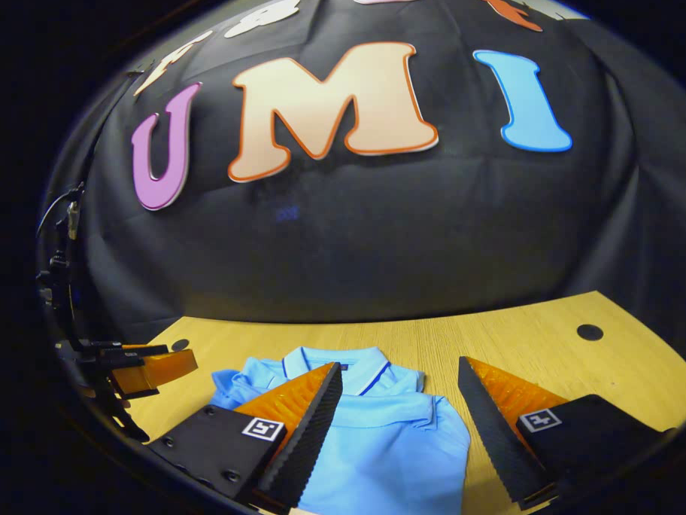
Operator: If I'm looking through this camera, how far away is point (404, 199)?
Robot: 352mm
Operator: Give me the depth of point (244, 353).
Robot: 400mm
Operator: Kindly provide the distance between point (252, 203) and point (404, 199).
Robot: 257mm
